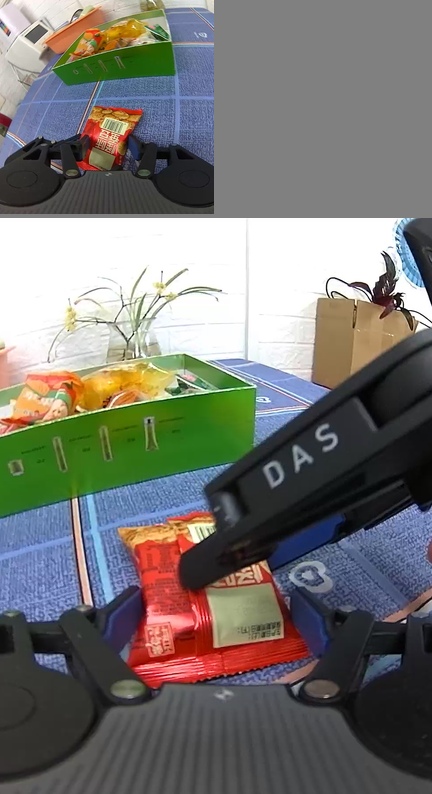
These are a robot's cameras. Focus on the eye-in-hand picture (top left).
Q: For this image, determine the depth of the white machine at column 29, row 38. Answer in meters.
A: 0.563 m
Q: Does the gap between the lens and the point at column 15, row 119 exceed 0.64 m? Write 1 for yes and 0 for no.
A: 0
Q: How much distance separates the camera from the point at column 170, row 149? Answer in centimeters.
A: 7.8 cm
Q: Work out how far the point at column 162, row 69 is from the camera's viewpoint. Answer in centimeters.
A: 18.6 cm
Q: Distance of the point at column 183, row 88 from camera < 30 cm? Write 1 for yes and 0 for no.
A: 1
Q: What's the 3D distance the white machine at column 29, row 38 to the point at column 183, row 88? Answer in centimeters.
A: 82.4 cm
